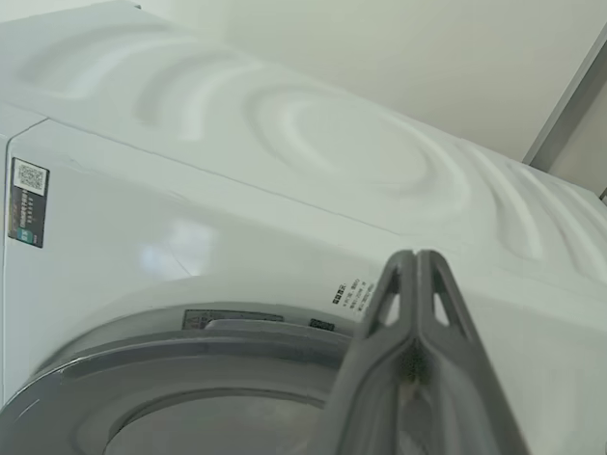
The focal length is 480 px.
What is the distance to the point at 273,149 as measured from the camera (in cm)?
45.7

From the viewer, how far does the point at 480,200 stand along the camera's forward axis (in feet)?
1.805

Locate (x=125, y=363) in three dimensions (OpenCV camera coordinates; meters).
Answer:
(-0.130, 0.102, 0.381)

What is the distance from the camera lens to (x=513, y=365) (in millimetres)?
391

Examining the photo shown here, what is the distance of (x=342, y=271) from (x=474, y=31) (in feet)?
2.081

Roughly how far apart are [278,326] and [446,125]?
653mm

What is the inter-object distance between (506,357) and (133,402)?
1.038ft

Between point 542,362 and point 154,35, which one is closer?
point 542,362

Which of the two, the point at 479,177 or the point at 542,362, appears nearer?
the point at 542,362

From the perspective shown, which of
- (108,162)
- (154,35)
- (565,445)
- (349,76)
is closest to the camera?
(108,162)

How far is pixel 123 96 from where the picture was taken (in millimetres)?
435

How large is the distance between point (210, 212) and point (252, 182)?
50 mm

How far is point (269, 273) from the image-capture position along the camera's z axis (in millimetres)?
379

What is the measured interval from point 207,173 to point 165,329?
0.122m

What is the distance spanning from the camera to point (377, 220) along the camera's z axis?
0.412 meters

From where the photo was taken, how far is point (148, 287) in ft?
1.243

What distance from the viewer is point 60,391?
0.394 m

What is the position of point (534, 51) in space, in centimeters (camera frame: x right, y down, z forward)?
(40.6, -31.7, 80.8)

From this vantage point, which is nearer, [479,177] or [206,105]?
[206,105]

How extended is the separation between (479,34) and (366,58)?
7.94 inches

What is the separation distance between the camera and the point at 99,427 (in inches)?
17.24

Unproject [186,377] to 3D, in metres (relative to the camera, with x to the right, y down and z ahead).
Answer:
(-0.091, 0.119, 0.395)

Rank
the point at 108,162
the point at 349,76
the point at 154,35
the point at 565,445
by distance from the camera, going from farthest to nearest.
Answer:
the point at 349,76, the point at 154,35, the point at 565,445, the point at 108,162
